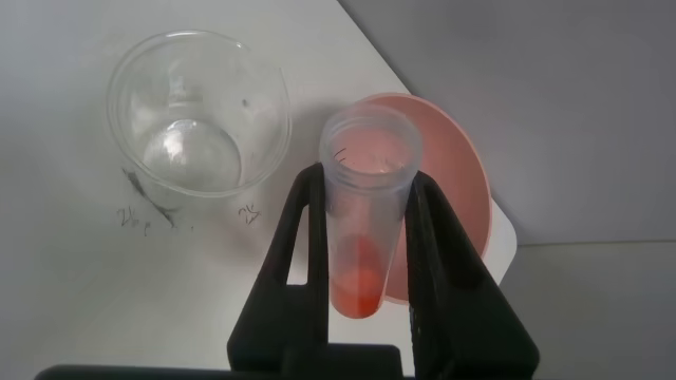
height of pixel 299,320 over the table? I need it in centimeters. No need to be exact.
approx. 19 centimetres
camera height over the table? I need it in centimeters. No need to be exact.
approx. 26 centimetres
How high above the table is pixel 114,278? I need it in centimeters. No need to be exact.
approx. 0 centimetres
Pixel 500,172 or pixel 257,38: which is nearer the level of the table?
pixel 257,38
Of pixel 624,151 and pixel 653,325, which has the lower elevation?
pixel 653,325
